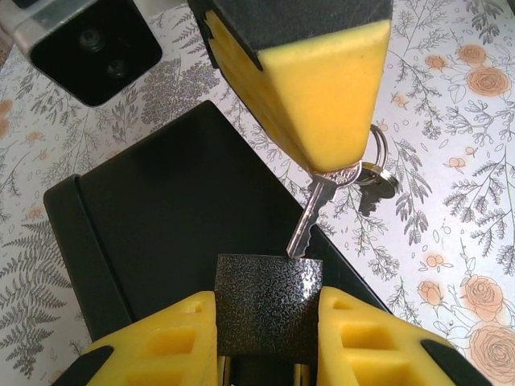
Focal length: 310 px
Operator: After a pan to centre the black box at pixel (x=161, y=218) that goes twice as far as needed, on which side of centre does the black box at pixel (x=161, y=218) end up, left or right?
Robot: right
Operator: Compared with the padlock at pixel (x=269, y=310), does the key at pixel (x=310, y=219) have more room between it and the photo's bottom edge?
Robot: yes
